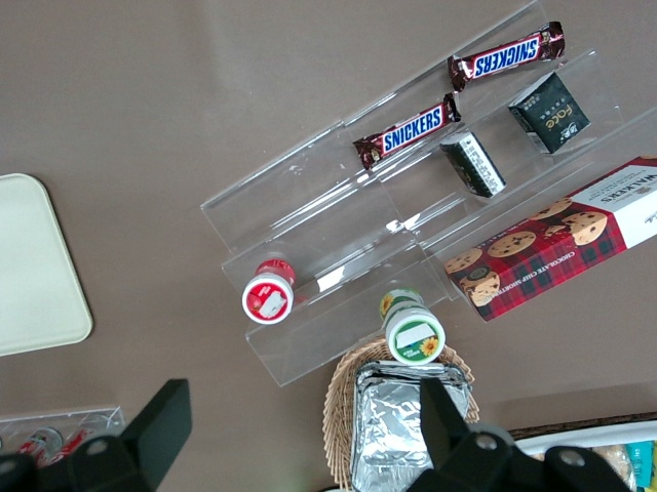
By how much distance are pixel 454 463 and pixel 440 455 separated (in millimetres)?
22

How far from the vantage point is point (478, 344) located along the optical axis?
0.630m

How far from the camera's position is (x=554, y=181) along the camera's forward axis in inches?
22.51

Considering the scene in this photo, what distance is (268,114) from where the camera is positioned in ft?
1.798

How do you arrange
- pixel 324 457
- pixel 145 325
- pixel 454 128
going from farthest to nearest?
pixel 324 457, pixel 145 325, pixel 454 128

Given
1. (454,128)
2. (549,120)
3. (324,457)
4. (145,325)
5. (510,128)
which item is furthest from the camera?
(324,457)

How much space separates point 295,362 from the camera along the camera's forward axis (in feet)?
1.652

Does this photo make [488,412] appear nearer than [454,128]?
No

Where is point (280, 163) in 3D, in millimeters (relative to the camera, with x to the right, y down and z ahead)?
(-74, -109, 558)

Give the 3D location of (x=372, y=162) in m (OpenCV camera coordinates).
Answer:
(0.046, -0.100, 0.504)

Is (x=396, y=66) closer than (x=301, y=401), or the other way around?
(x=396, y=66)

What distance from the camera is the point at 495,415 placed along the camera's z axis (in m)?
0.664

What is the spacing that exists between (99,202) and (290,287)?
33.6 centimetres

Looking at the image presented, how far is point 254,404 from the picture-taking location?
0.653m

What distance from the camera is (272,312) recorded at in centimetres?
41.4

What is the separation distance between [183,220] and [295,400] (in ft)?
1.085

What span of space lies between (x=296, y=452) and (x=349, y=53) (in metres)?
0.617

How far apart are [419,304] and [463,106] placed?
301 mm

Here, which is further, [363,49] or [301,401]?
[301,401]

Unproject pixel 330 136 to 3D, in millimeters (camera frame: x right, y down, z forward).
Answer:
(-6, -144, 552)

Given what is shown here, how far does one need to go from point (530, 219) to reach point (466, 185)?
9.3 centimetres

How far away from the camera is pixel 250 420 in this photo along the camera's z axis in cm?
66.1

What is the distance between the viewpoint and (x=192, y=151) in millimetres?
556
